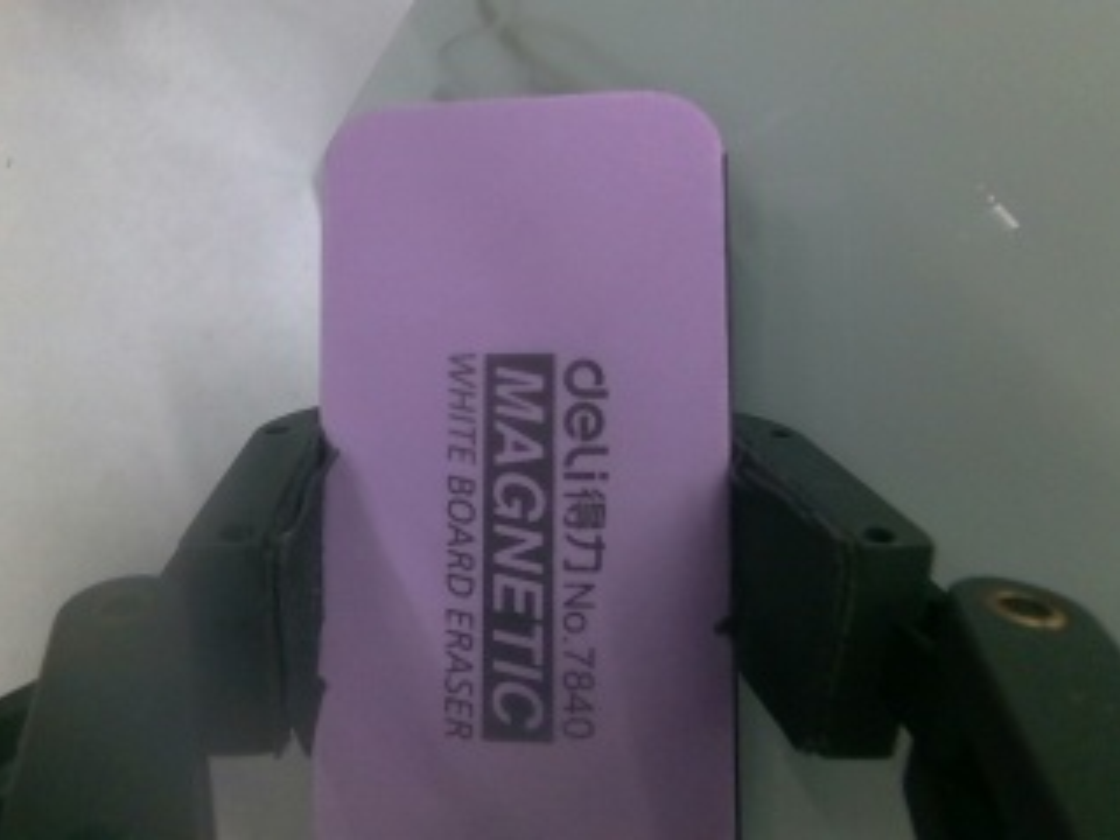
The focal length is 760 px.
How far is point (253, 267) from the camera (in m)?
0.19
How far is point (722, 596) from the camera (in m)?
0.08
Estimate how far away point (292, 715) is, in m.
0.07
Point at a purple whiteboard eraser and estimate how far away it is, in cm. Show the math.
Position in the image: (526, 722)
Edge pixels: (334, 467), (726, 467)
Apparent size = 726 − 334 = 392 px
True size ≈ 4.2 cm
Distance = focal length × true size ÷ apparent size = 760 × 4.2 ÷ 392 = 8.1 cm
